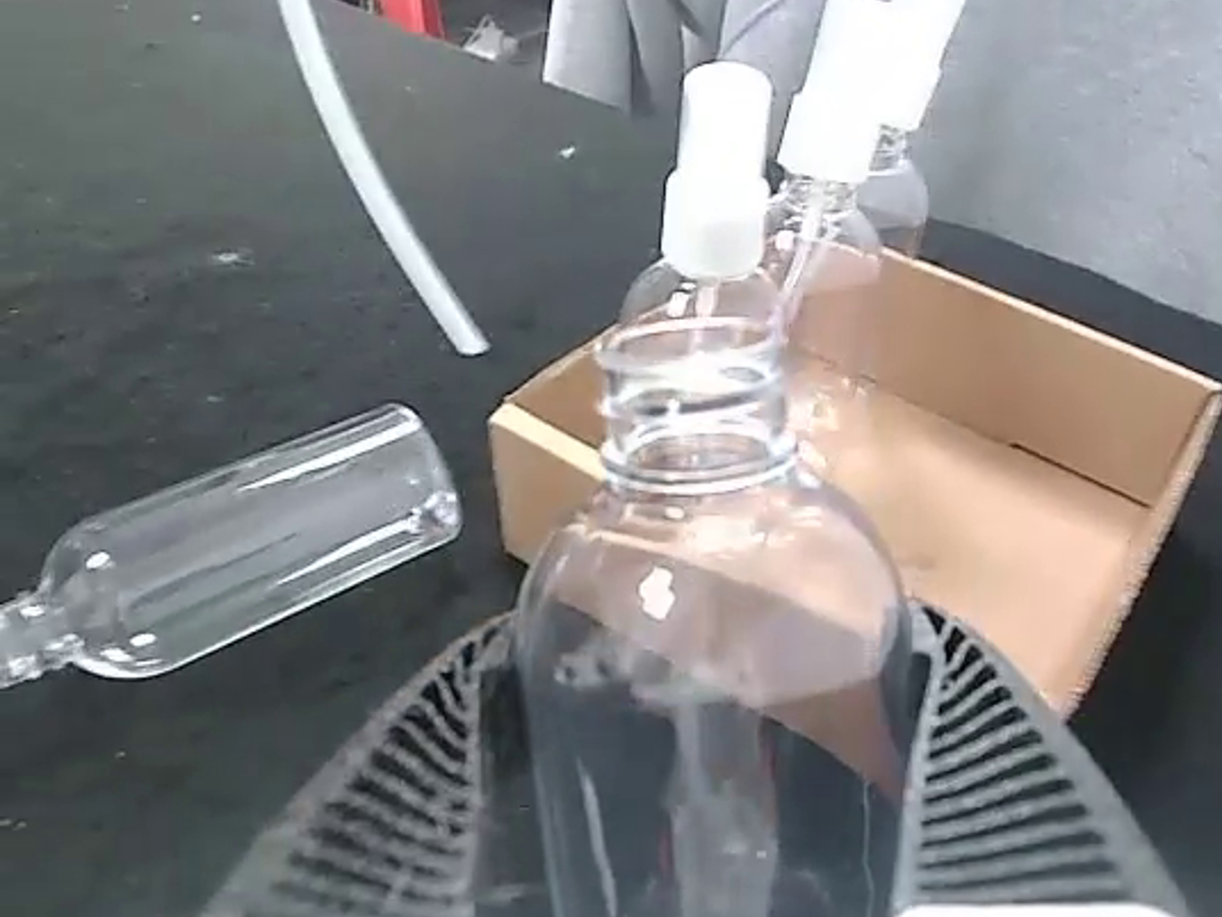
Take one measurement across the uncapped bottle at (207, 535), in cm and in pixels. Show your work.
True size ≈ 4.3 cm
Edge pixels: (186, 480), (245, 635)
Size in pixels = √((245 − 186)² + (635 − 480)²) = 166 px
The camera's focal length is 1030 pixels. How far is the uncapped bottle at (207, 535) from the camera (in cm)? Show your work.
Distance = focal length × true size ÷ size in pixels = 1030 × 4.3 ÷ 166 = 26.7 cm
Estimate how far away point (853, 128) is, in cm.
26.1
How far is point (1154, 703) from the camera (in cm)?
26.9
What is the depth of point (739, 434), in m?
0.105
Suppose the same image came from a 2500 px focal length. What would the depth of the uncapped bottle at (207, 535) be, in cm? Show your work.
Distance = focal length × true size ÷ size in pixels = 2500 × 4.3 ÷ 166 = 64.8 cm
